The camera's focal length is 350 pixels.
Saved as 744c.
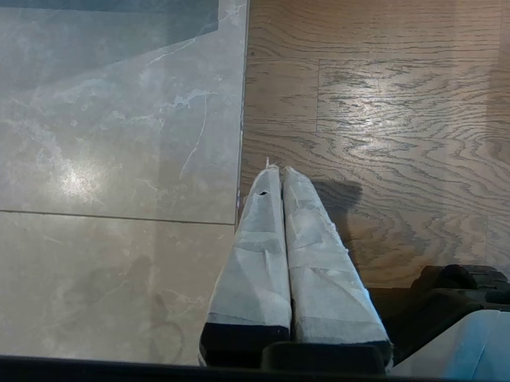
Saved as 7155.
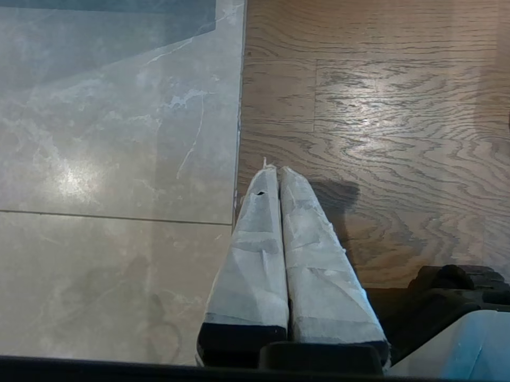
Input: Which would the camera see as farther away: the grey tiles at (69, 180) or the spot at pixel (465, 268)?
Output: Farther: the grey tiles at (69, 180)
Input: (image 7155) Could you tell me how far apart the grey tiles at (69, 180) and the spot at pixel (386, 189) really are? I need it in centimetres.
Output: Roughly 56.5 centimetres.
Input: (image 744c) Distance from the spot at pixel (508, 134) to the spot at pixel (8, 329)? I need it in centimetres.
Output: I'd say 96.8 centimetres.
